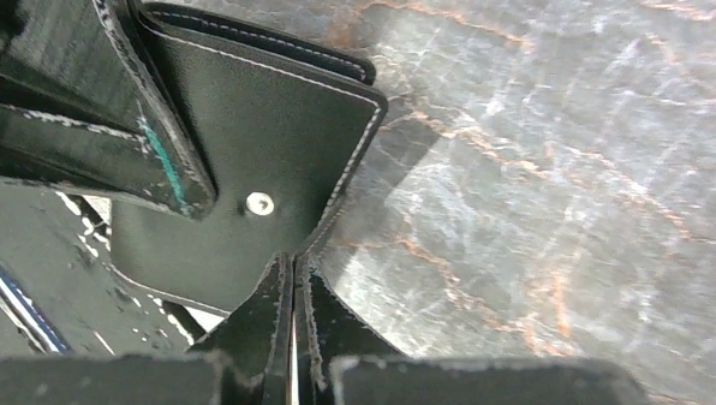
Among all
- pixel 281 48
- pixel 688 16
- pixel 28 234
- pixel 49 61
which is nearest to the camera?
pixel 49 61

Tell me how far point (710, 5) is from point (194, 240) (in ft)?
0.61

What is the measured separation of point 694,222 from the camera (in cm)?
18.1

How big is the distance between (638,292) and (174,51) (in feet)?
0.55

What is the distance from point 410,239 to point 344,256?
27 mm

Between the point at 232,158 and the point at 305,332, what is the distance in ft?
0.28

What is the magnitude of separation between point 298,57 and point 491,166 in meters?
0.08

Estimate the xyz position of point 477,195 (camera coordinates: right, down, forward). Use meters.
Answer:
(0.043, -0.003, 0.197)

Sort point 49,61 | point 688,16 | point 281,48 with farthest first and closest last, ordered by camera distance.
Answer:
point 688,16 > point 281,48 > point 49,61

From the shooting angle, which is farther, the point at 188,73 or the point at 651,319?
the point at 651,319

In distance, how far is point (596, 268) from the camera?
0.618ft

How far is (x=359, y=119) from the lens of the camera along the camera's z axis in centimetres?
15.9

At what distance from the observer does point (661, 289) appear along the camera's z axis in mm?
184

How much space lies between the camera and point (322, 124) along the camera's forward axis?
158mm

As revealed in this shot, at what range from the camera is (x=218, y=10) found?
8.64 inches

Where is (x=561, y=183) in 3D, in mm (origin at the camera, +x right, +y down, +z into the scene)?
(70, -7, 190)

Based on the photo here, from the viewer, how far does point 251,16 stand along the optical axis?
0.707 feet

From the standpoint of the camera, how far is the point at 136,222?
0.17m

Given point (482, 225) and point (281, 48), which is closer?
point (281, 48)

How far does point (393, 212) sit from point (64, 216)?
0.544 feet

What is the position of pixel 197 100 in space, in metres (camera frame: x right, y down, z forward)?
(-0.047, -0.030, 0.149)

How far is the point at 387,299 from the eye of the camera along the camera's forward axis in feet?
0.68

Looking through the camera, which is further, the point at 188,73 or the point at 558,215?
the point at 558,215
